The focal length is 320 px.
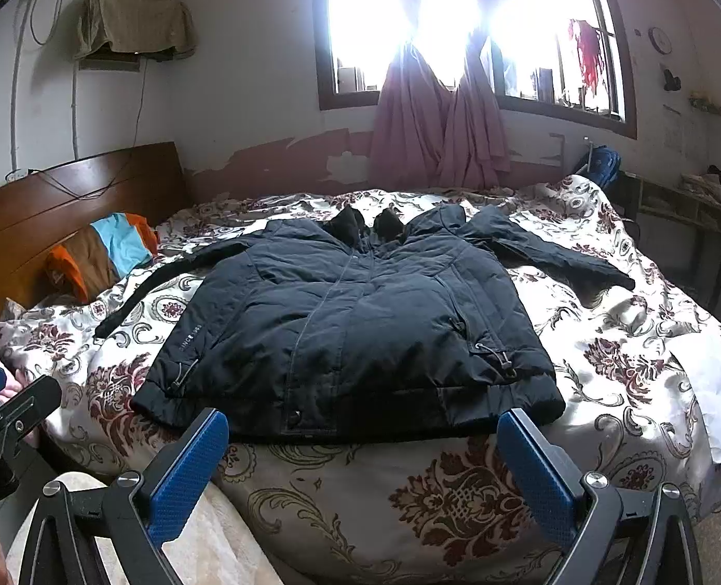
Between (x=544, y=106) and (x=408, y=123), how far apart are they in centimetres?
71.4

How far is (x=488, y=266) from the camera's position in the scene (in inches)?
20.62

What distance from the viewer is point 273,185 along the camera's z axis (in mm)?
1541

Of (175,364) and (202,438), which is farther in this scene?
(175,364)

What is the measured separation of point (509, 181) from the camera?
1.370 m

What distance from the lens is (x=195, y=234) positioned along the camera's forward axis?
4.108 feet

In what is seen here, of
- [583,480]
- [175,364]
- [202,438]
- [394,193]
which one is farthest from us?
[394,193]

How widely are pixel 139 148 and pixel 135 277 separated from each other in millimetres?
800

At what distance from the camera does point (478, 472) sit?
11.04 inches

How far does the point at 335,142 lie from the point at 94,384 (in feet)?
4.664

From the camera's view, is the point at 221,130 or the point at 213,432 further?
the point at 221,130

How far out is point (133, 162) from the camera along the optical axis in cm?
112.4

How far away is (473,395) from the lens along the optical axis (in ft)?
0.989

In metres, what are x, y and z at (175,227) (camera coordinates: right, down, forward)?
(-0.865, -0.322, 1.298)

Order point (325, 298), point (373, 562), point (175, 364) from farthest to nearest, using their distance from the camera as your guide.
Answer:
point (325, 298) > point (175, 364) > point (373, 562)

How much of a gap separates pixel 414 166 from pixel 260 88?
2.887 feet

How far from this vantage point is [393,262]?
0.659 meters

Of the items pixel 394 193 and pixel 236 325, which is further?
pixel 394 193

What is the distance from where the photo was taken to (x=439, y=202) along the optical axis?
117.7 centimetres

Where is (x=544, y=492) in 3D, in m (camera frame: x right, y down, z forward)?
(0.055, 0.057, 0.068)

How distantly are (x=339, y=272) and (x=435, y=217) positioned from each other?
0.286 m

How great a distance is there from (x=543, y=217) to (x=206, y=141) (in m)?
1.673

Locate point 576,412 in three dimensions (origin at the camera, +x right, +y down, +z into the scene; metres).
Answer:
(0.239, 0.126, 0.273)
